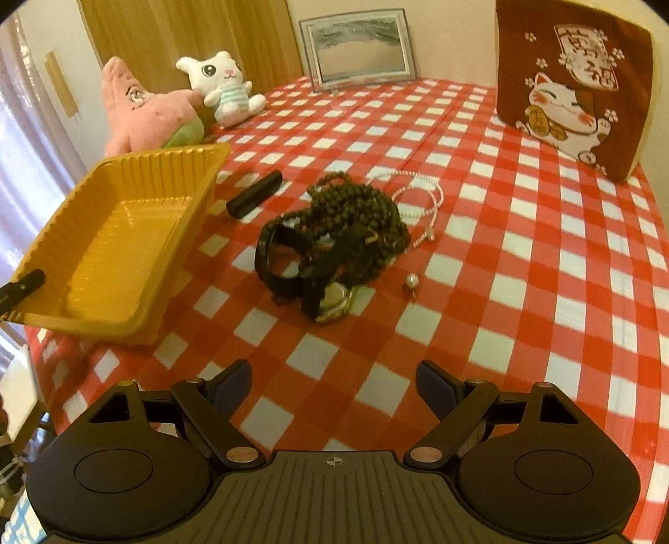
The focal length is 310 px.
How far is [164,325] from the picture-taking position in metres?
0.246

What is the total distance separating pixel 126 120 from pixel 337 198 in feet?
1.219

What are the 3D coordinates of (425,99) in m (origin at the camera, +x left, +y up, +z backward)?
(-0.164, 0.339, -0.469)

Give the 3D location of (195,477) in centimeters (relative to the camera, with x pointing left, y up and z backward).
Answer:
(2.6, -3.6, -4.7)

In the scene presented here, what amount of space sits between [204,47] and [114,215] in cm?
41.9

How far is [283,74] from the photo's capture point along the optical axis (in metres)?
0.663

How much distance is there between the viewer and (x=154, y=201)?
0.361 metres

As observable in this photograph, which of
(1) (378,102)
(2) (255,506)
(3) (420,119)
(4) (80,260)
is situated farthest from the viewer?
(1) (378,102)

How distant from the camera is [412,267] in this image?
24.1 cm

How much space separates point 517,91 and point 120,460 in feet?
1.697

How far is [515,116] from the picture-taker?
35.1cm

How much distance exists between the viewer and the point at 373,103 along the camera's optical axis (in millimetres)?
483

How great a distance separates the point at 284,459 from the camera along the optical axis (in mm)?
56

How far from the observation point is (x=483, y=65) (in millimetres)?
468

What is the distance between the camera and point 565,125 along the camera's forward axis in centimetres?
28.4

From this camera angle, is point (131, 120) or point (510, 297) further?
point (131, 120)

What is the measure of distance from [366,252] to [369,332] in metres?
0.059

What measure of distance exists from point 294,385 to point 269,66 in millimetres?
757

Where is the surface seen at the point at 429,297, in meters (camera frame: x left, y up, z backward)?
(-0.069, -0.006, -0.220)

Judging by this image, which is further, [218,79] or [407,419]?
[218,79]

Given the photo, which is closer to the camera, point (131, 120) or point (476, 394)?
point (476, 394)

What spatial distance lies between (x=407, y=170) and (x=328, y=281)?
7.61 inches

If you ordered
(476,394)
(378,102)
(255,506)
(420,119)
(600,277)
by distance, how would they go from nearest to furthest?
1. (255,506)
2. (476,394)
3. (600,277)
4. (420,119)
5. (378,102)
